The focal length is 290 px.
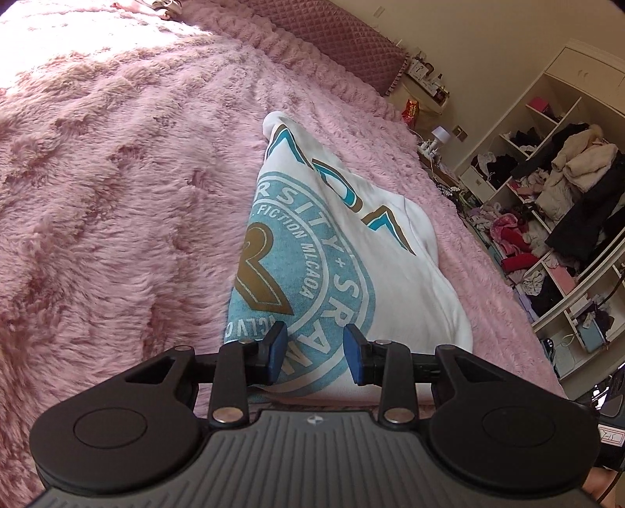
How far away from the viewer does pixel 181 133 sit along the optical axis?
0.247m

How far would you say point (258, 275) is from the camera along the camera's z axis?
173mm

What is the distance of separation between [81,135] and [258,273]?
191mm

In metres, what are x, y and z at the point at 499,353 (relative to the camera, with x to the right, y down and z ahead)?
(0.291, 0.148, 0.371)

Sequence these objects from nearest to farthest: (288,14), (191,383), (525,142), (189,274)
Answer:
(191,383)
(189,274)
(288,14)
(525,142)

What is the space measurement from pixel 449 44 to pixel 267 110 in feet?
7.067

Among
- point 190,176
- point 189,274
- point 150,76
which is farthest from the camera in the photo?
point 150,76

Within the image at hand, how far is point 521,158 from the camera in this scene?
2029mm

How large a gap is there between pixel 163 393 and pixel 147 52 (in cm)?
59.4

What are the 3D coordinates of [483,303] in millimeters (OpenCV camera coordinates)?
(310, 81, 460)

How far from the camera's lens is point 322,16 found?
1352mm

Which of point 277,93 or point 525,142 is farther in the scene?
point 525,142

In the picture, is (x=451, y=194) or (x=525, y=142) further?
(x=525, y=142)

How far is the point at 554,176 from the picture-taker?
60.82 inches

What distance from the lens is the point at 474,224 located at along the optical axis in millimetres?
2101

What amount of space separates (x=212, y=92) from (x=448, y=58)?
224.1cm

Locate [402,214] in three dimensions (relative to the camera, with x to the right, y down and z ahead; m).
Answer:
(0.120, -0.061, 0.379)

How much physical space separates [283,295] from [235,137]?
0.244 metres

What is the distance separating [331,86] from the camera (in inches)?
51.73

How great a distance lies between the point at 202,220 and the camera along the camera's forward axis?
196 mm

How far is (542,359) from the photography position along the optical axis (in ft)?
1.564

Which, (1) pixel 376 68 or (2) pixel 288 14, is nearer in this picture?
(2) pixel 288 14

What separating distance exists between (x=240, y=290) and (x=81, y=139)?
18.2 cm
